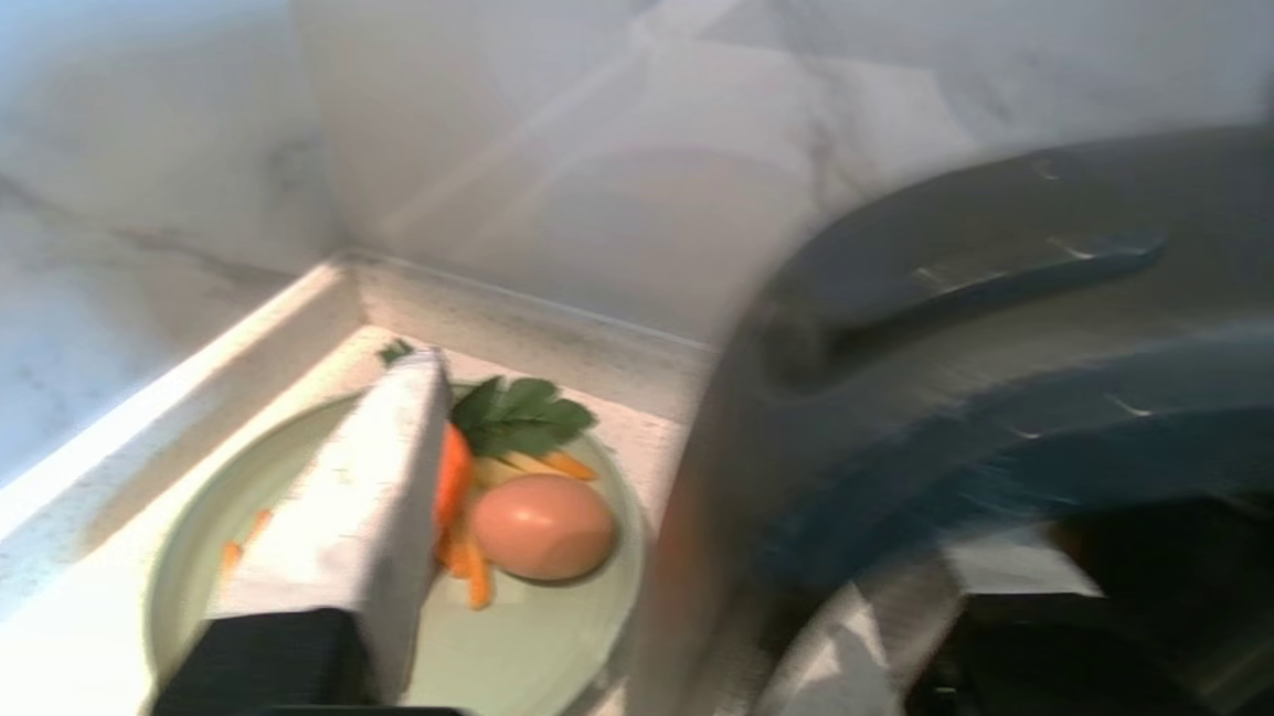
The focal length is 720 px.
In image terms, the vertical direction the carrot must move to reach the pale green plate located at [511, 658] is down.
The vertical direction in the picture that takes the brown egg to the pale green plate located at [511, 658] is down.
